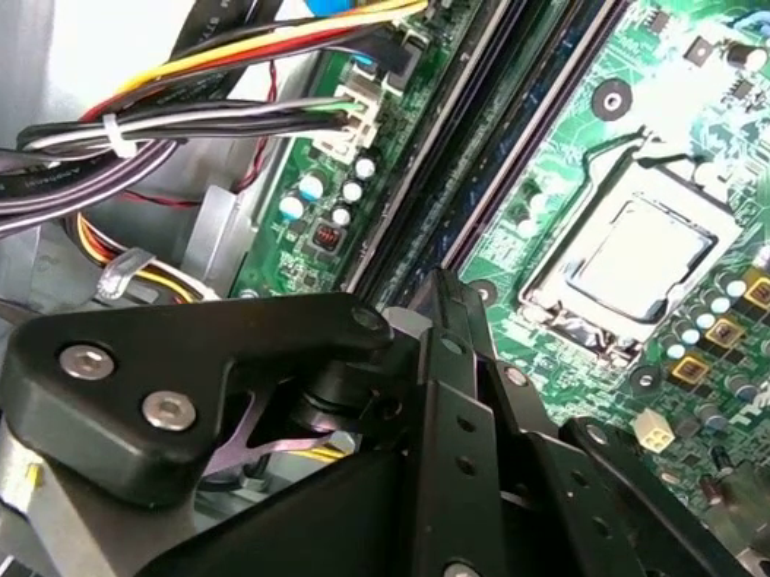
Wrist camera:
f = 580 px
Which horizontal direction must the green motherboard @ x=672, y=262 itself travel to be centred in the picture?
Left.
what's the camera-frame offset from the processor socket @ x=643, y=232 to the green motherboard @ x=672, y=262 (left/right, up/down, forward/back)?
Right: 1.2 cm, then down: 0.9 cm, then forward: 0.4 cm.
Is the width of the processor socket over 9 cm?
No.
